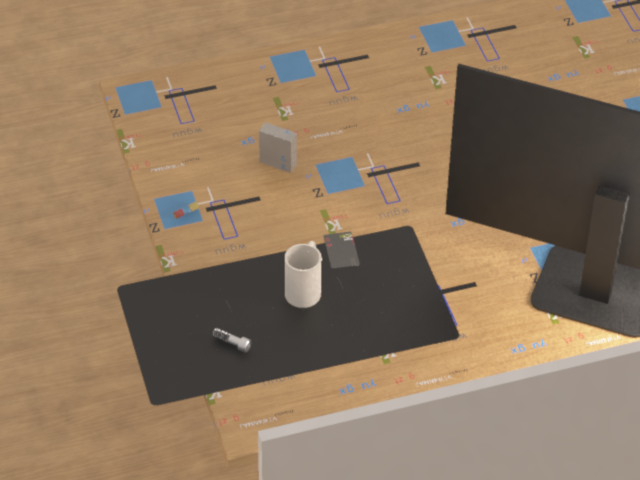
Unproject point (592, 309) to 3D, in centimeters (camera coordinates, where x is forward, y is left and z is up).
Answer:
(372.4, -49.8, -12.7)

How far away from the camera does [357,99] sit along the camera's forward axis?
13.468 ft

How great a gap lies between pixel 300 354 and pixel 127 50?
6.337ft

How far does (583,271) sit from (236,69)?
895 millimetres

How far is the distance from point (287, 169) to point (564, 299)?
609 millimetres

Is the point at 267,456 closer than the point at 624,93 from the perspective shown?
Yes

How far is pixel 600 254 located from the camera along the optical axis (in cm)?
364.7

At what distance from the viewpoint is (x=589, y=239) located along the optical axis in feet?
11.911

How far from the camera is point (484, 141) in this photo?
11.787ft

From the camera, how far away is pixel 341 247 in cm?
383.3

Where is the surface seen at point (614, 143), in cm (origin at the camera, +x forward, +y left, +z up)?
(348.1, -50.3, 16.5)

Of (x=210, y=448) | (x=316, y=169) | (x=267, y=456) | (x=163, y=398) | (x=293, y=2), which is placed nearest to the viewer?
(x=267, y=456)

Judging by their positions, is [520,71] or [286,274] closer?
[286,274]

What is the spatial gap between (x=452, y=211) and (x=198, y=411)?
1.077 meters

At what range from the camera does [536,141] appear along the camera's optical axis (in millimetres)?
3546

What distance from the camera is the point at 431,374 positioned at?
363.1 cm

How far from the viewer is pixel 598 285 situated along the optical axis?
370.7 centimetres
